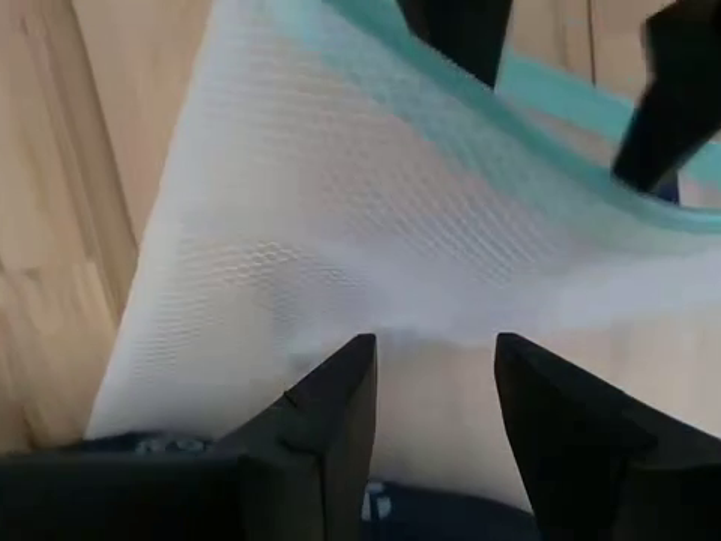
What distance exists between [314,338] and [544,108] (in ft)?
0.460

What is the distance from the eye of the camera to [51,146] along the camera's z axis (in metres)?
0.207

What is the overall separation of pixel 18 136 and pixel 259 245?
0.106m

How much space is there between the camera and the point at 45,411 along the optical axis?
23.4cm

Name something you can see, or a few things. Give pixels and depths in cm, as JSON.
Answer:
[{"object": "backpack", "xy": [431, 353], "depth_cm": 22.4}]

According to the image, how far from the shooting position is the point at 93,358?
0.747ft

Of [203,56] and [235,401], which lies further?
[235,401]

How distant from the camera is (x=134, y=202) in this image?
0.694ft

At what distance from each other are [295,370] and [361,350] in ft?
0.456

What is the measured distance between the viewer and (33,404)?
233mm

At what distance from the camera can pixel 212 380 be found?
0.229 m

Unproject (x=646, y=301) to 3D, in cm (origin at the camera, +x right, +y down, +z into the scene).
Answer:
(13.2, 1.4, 21.3)

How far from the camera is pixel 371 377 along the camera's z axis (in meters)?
0.089

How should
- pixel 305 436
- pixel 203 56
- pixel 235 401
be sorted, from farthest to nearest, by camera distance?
pixel 235 401 → pixel 203 56 → pixel 305 436

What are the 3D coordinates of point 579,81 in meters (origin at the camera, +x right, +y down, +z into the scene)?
(0.091, -0.079, 0.196)

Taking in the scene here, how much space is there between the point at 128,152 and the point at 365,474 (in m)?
0.176

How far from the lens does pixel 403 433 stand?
0.233 meters

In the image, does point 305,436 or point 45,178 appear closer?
point 305,436
